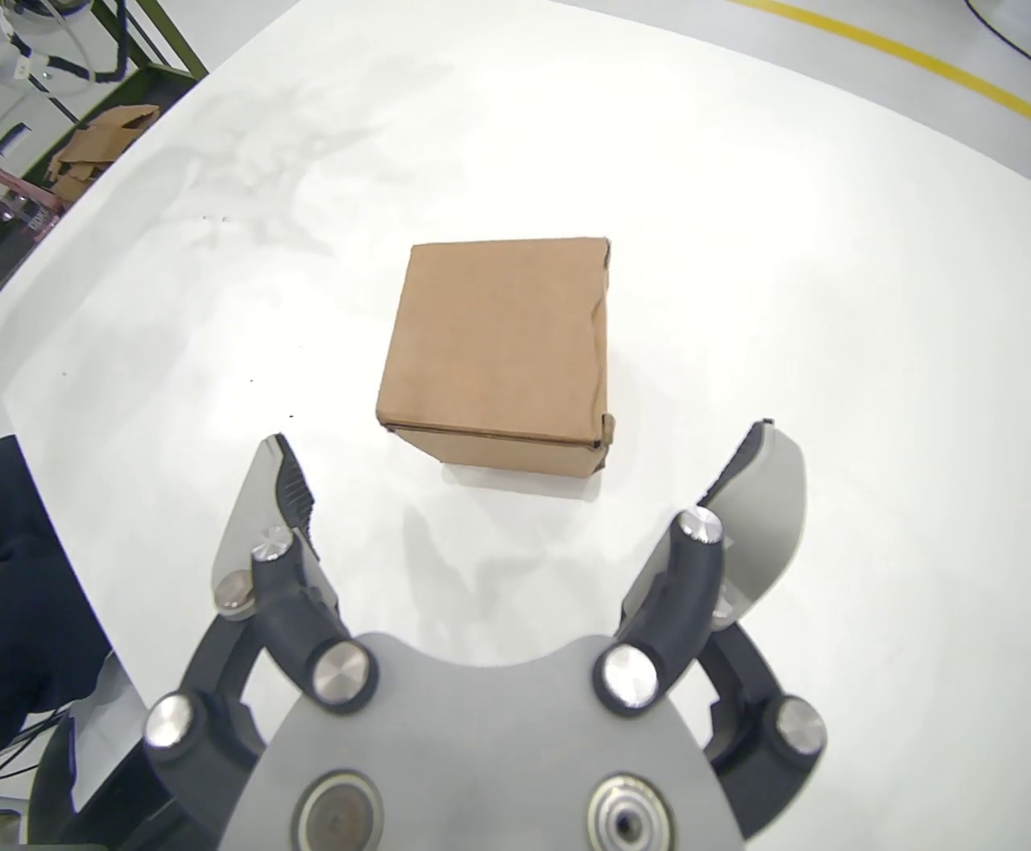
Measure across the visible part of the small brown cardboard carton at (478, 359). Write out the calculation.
Real size ~ 8.4 cm
Edges: (386, 362), (607, 357)
Size in pixels = sqrt((607 - 386)**2 + (362 - 357)**2) = 221 px
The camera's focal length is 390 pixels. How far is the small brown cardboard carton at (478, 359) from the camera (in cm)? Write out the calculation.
Distance = focal length * real size / size in pixels = 390 * 8.4 / 221 = 14.8 cm
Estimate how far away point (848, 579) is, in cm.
16.6
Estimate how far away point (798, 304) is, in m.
0.210
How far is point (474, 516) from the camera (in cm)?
20.8
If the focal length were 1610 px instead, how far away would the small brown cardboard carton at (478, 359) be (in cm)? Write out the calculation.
Distance = focal length * real size / size in pixels = 1610 * 8.4 / 221 = 61.2 cm
